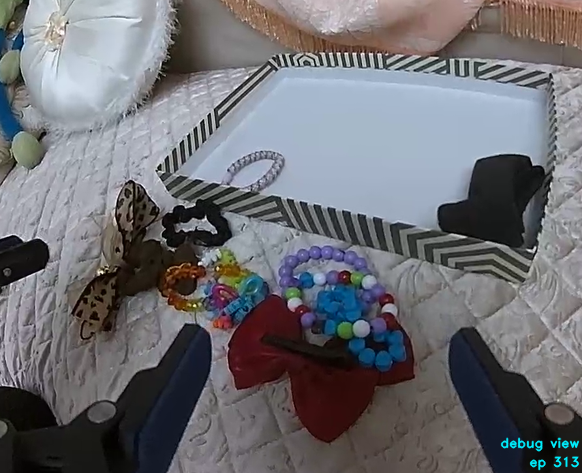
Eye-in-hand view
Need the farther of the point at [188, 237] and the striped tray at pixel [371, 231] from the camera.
The point at [188, 237]

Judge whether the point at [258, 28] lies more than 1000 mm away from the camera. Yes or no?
No

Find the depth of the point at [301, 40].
521 mm

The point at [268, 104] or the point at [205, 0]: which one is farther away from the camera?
The point at [205, 0]

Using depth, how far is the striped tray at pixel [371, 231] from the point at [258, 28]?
430 mm

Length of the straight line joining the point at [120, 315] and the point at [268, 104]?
292 mm

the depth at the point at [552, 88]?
285 mm

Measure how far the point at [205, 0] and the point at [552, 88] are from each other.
528 mm

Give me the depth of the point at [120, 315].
305 mm

